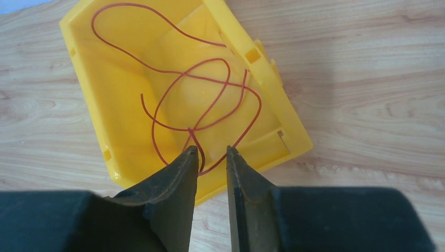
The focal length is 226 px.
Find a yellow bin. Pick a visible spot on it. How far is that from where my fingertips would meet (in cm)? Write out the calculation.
Where the fingertips would meet: at (211, 151), depth ≈ 14.9 cm
Yellow bin: at (284, 112), depth ≈ 12.7 cm
Forward = object depth − fingertip depth = 12.7 − 14.9 = -2.2 cm
Right of the fingertips ≈ 4.2 cm
Down from the fingertips ≈ -2.5 cm
Total distance = √(forward² + right² + down²) = √((-2.2)² + 4.2² + (-2.5)²) = 5.4 cm
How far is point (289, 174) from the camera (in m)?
0.181
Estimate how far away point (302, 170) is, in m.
0.178
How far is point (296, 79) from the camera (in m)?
0.186
